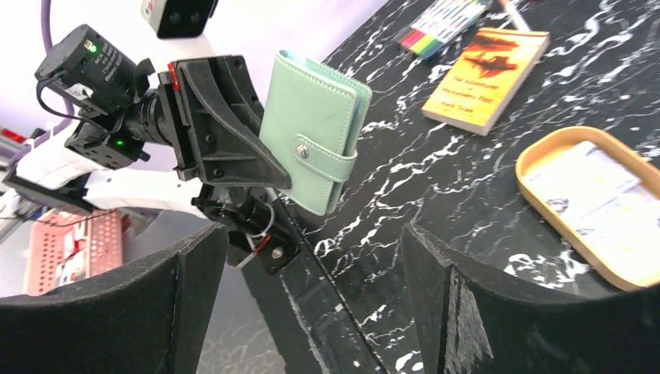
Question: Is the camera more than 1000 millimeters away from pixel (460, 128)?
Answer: no

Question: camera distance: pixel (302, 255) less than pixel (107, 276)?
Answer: no

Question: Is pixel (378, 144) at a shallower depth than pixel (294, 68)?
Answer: no

